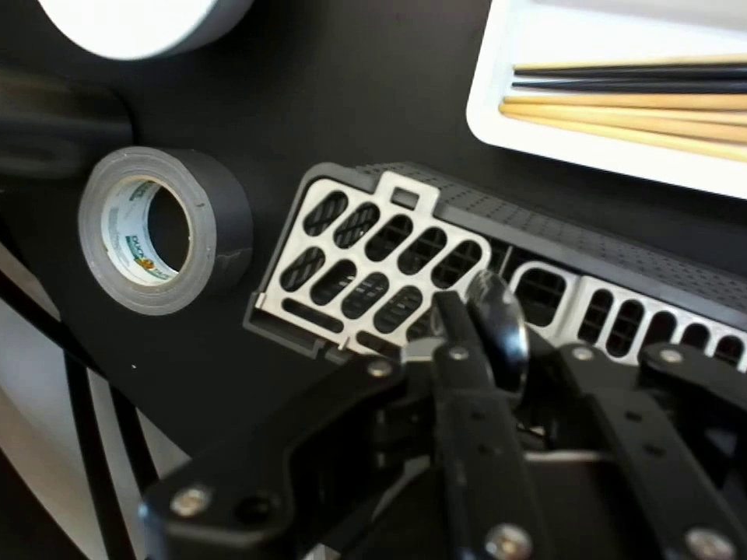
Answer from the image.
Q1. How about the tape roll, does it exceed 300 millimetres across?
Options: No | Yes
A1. No

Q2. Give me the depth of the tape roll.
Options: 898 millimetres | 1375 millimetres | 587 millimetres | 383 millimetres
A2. 383 millimetres

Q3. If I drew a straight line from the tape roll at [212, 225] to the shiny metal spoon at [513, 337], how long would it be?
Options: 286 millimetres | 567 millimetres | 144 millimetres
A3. 286 millimetres

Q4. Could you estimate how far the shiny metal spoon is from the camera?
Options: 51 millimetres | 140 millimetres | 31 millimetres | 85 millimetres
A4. 140 millimetres

